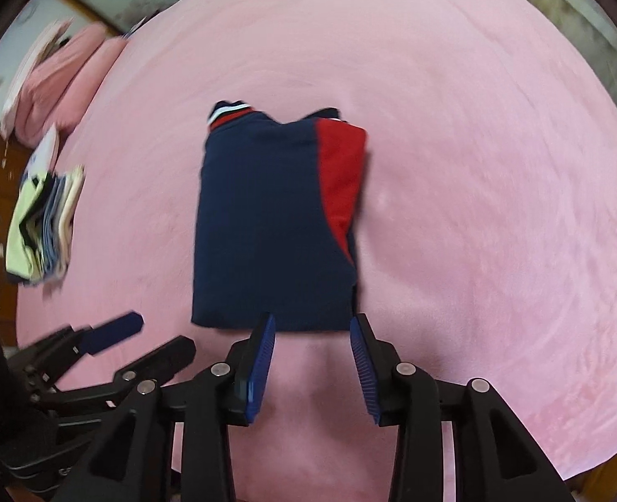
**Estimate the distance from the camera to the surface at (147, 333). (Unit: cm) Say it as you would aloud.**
Thirty-three centimetres.

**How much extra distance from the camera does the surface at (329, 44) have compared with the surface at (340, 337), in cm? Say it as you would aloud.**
Nine centimetres.

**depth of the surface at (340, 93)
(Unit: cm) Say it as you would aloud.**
Thirty-two centimetres.

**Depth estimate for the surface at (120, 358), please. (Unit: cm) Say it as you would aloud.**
Thirty-four centimetres.

